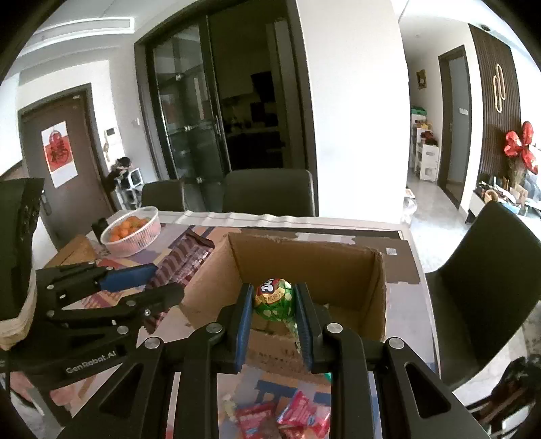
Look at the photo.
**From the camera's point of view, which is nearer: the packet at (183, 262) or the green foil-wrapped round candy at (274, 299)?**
The green foil-wrapped round candy

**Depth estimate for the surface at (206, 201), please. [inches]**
77.5in

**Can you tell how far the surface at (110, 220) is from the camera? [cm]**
86.8cm

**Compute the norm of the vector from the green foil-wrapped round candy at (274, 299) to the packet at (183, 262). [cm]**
9.3cm

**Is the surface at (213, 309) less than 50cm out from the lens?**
Yes

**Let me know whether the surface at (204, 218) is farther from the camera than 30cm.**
Yes

